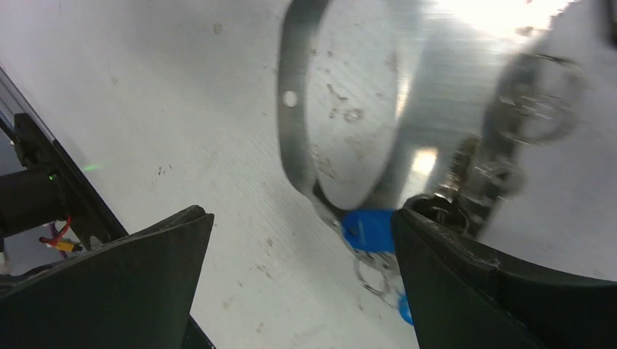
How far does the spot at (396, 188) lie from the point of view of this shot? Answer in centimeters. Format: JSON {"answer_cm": 15.6}
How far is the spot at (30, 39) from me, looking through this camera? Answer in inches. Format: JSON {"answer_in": 12.2}
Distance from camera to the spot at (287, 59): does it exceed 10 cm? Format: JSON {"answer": true}
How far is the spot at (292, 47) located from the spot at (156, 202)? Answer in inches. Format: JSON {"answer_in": 7.5}
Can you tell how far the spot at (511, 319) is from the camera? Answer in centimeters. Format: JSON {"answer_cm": 6.2}
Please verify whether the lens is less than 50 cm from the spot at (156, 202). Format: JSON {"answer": true}
